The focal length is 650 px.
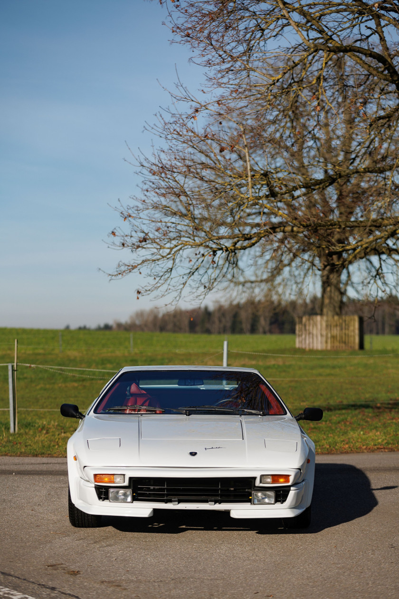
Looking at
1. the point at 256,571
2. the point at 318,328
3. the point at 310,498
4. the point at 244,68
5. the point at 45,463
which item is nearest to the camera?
the point at 256,571

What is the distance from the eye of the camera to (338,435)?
1145cm

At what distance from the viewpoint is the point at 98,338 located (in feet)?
213

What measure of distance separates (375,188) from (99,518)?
8.11m

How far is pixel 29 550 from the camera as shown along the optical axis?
4.64m

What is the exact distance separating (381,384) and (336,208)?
50.6 feet

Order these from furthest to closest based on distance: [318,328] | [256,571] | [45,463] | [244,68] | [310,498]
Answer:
[318,328]
[244,68]
[45,463]
[310,498]
[256,571]

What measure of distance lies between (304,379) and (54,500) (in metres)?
17.3

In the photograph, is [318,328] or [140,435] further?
[318,328]

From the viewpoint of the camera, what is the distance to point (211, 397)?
635cm

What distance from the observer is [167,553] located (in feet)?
14.9

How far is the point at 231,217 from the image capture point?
11688mm

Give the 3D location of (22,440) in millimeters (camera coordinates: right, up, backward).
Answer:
(-2857, -2274, -10461)

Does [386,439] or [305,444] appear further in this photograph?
[386,439]

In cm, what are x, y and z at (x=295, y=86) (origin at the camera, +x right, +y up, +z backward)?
(165, 368, -1120)

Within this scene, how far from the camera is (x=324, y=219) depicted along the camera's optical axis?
36.8 feet

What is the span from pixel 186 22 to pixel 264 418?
22.6 feet

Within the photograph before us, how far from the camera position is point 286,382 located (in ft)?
86.8

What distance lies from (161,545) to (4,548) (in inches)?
44.9

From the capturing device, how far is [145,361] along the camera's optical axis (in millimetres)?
36531

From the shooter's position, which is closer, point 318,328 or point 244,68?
point 244,68

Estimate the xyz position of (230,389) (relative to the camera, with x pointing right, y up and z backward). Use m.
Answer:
(0.31, -0.89, -6.45)

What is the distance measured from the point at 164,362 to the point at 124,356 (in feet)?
20.5
